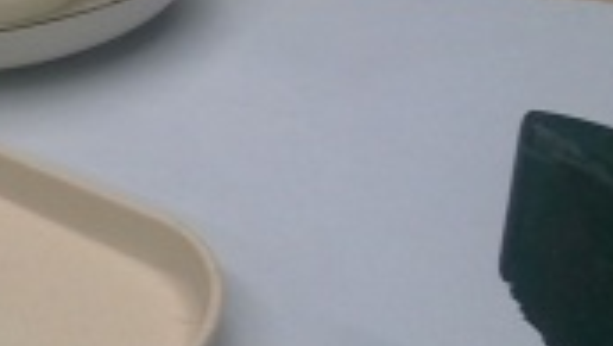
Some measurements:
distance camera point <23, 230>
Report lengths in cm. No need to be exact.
21 centimeters

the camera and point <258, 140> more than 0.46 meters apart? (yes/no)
No

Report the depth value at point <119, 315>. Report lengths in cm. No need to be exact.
19 centimeters

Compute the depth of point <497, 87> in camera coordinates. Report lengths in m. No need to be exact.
0.29 meters

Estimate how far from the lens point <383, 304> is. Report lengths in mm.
197 millimeters

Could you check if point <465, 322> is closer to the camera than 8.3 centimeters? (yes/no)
No

